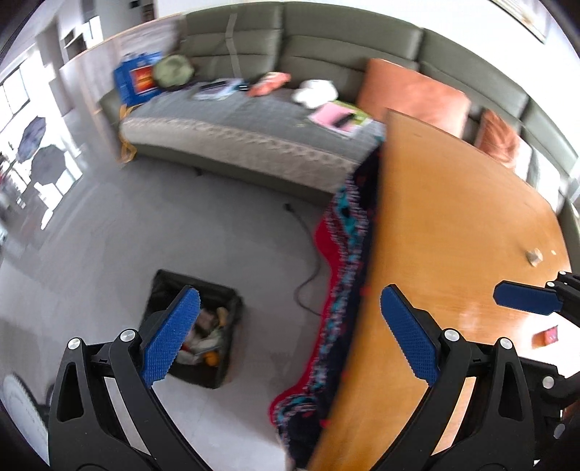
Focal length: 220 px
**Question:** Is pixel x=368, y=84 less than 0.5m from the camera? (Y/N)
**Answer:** N

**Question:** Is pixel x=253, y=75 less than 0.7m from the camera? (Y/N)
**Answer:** N

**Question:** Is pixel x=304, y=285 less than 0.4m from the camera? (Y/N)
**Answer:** N

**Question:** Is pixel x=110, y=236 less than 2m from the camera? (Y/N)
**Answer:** Y

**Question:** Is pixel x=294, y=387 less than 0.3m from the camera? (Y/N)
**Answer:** N

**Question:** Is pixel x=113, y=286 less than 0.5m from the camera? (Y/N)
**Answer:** N

